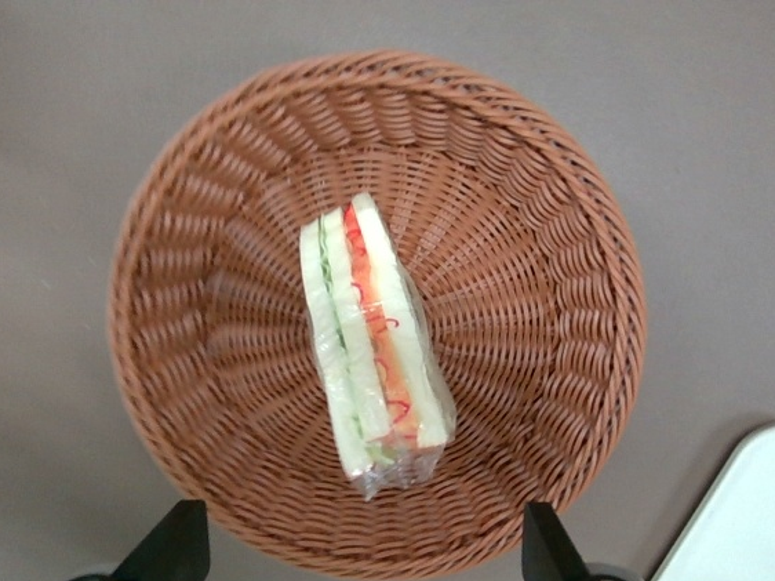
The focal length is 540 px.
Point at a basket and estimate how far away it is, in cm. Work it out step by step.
Pixel: (510, 233)
Edges: (188, 126), (567, 505)
Apparent size = sqrt((567 - 188)**2 + (505 - 126)**2) = 536 px
Real size ~ 28.6 cm
Depth = focal length * real size / apparent size = 540 * 28.6 / 536 = 28.8 cm
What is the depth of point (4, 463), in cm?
37.4
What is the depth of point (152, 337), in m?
0.31
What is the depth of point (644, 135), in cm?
31.3
